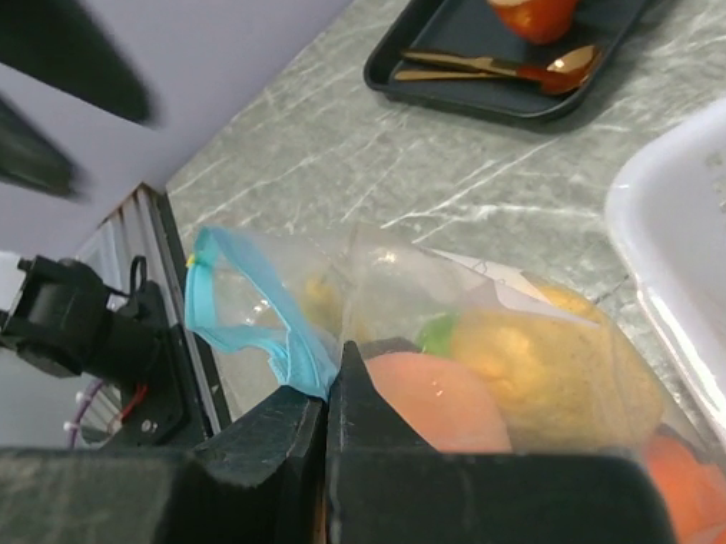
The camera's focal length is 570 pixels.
1. Along the viewing direction, how far away is the black tray seen at (x=451, y=29), in inches?
roughly 21.5 inches
2. The spot at (x=398, y=47) or the spot at (x=467, y=441): which one is nearer the camera?
the spot at (x=467, y=441)
3. Say which is more distant from the camera: the spot at (x=428, y=163) or the spot at (x=173, y=12).
the spot at (x=173, y=12)
4. The spot at (x=398, y=47) to the spot at (x=12, y=96), how far, in inches?
roughly 17.1 inches
5. Tell me the distance from the viewpoint to the spot at (x=255, y=400). Measure in inches.
roughly 18.0 inches
6. Given the spot at (x=331, y=350) and the spot at (x=12, y=96), return the one closer to the camera.
the spot at (x=331, y=350)
7. how far apart the black tray seen at (x=451, y=29) and the spot at (x=428, y=163)
Measure in inches.
roughly 6.4 inches
